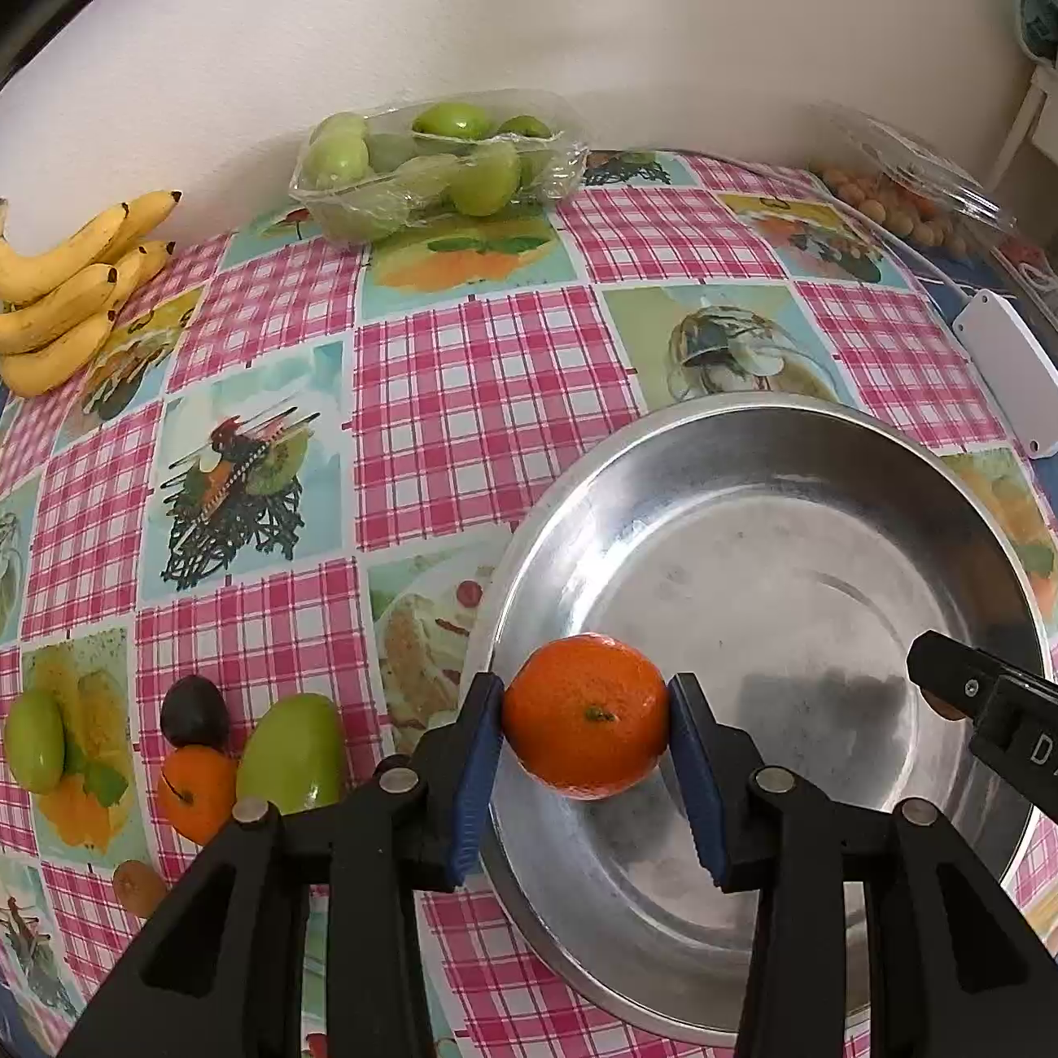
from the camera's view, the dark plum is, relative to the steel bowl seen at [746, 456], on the left.
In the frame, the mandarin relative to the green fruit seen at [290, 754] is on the right.
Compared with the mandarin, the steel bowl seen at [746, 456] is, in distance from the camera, farther.
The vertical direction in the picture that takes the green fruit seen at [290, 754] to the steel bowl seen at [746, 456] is up.
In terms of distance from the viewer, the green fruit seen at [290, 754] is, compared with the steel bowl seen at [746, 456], closer.
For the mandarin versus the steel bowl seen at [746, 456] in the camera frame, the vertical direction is down.
